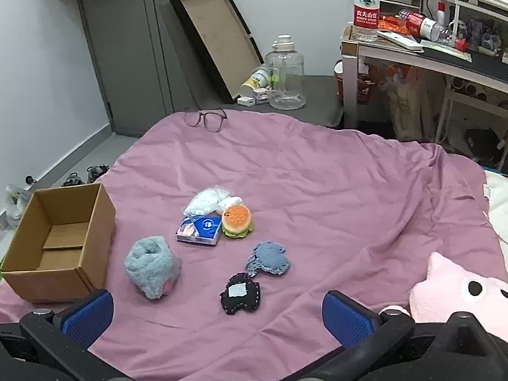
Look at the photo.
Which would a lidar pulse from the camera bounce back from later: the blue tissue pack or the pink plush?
the blue tissue pack
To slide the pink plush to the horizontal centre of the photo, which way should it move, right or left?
left
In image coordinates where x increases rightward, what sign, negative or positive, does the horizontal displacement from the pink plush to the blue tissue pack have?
negative
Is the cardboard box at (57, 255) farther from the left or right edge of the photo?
right
